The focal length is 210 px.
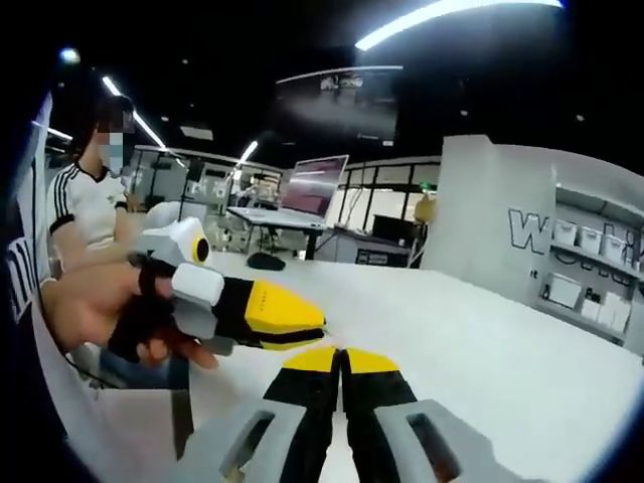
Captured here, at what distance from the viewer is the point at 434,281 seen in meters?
0.879

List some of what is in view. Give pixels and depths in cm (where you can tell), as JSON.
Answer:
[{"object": "open laptop", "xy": [312, 186], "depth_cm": 75.0}, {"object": "white shirt", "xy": [86, 206]}]

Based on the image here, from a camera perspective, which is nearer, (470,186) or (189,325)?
(189,325)

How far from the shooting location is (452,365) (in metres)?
0.243

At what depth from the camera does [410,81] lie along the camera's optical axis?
1791 mm

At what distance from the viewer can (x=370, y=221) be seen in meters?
4.616

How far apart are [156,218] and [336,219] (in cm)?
536.2

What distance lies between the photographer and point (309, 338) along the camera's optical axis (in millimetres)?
122

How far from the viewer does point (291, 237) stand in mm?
3028

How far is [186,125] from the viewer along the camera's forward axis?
10.399 feet

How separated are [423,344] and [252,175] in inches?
224.14

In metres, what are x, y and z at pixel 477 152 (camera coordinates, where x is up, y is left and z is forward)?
(1.375, -1.995, 2.240)

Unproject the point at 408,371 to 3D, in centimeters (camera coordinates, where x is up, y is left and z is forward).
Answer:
(-15.5, -9.4, 22.8)

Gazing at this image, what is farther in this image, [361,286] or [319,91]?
[319,91]

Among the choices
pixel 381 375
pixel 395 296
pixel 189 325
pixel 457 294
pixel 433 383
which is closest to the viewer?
pixel 381 375

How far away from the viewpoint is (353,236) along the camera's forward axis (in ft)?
8.247

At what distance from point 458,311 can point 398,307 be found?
197 millimetres

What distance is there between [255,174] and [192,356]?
574.3 cm
